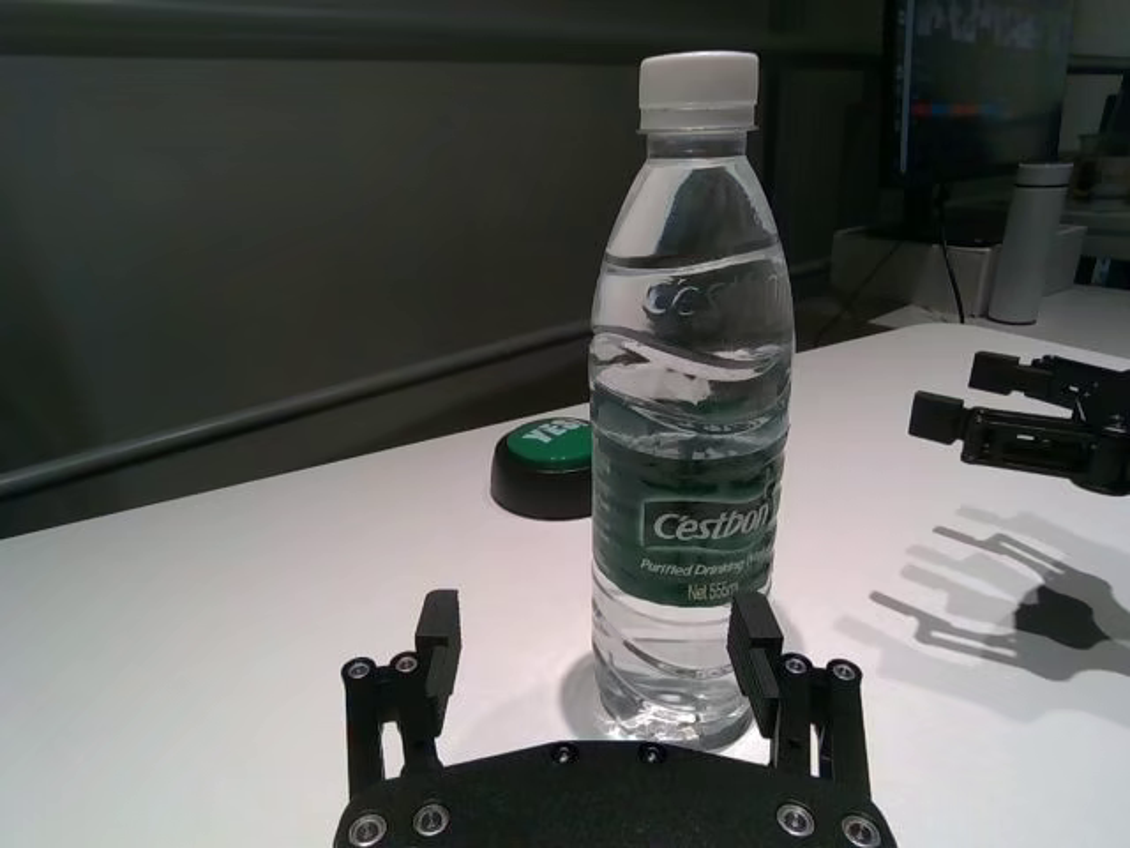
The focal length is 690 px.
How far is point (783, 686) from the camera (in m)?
0.141
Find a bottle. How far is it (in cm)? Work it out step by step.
Position in the image: (693, 310)
Edge pixels: (592, 390), (786, 405)
Size in pixels = √((786 − 592)² + (405 − 390)²) = 195 px
Actual size ≈ 6.0 cm
Depth = focal length × actual size ÷ size in pixels = 690 × 6.0 ÷ 195 = 21.2 cm
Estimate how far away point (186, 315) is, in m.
0.832
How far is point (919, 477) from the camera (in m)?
0.450
